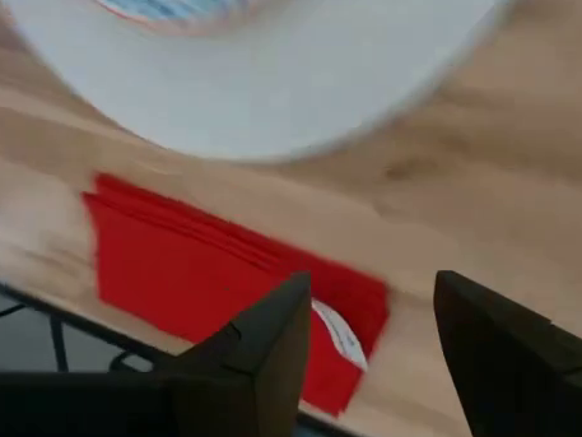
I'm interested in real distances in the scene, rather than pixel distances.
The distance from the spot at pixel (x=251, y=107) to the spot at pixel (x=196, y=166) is 6.1 cm.
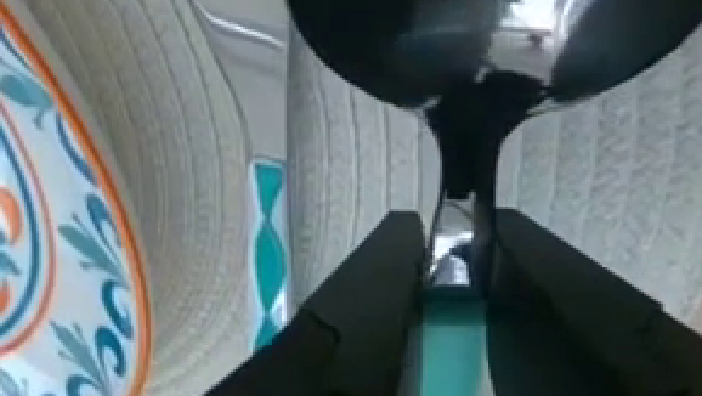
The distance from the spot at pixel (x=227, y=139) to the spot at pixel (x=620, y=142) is 6.6 cm.
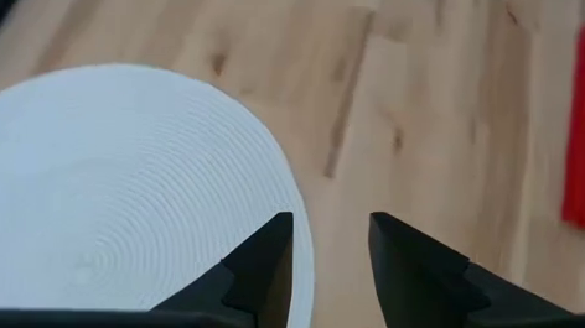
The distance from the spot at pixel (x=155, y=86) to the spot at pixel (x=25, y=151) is 12.6 cm.
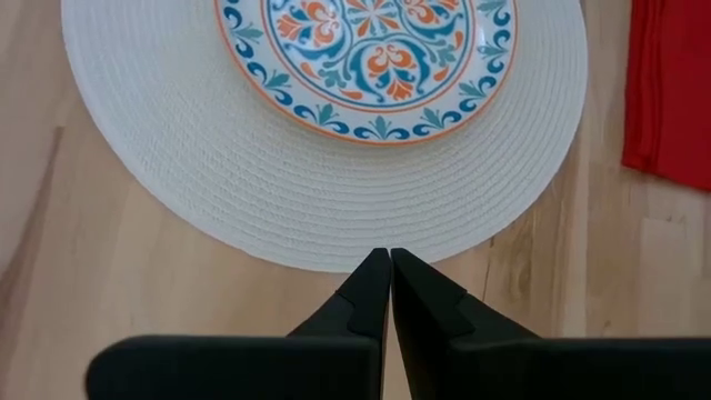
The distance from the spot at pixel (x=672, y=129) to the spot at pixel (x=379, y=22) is 23.9 cm.
